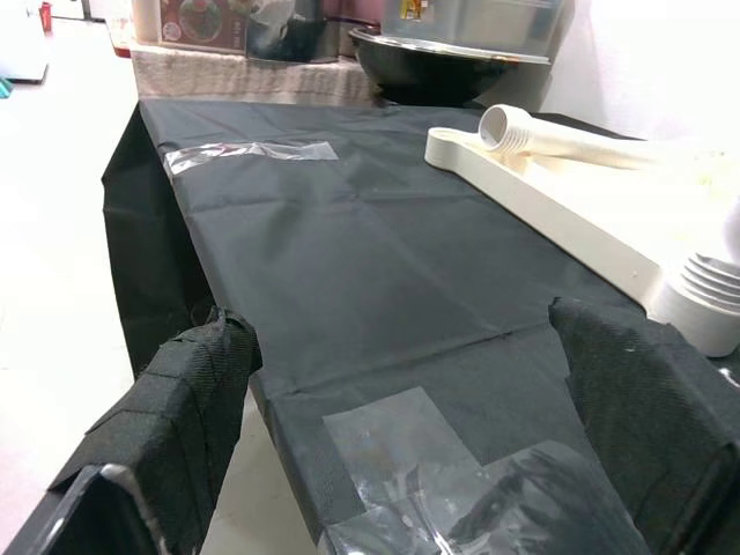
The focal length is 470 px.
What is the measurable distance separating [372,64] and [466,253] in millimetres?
710

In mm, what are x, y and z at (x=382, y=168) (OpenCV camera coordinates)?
(4, -107, 481)

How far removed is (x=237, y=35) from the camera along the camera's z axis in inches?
39.53

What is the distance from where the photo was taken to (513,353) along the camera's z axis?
0.261 metres

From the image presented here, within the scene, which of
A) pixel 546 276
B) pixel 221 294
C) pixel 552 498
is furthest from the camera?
pixel 546 276

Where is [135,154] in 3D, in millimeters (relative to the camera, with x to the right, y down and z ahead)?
(-327, -159, 628)

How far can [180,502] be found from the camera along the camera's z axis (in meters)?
0.070

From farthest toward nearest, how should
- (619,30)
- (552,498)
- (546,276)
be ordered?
(619,30), (546,276), (552,498)

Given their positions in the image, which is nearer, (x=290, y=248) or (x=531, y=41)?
(x=290, y=248)

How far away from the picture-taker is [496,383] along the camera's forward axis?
0.236m

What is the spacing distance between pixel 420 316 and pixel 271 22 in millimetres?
959

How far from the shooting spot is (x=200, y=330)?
90 millimetres

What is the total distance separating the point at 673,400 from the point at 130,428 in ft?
0.255

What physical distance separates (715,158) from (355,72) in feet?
2.645

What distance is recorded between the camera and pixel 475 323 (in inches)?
10.98

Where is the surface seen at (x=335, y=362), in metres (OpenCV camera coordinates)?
(-0.021, 0.045, 0.232)

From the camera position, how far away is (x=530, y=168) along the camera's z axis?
0.490m

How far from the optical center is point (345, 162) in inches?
18.58

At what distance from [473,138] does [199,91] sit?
737mm

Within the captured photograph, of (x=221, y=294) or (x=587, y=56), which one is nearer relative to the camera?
(x=221, y=294)

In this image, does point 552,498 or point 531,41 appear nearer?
point 552,498

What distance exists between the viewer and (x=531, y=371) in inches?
9.81

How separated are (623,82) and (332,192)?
728mm
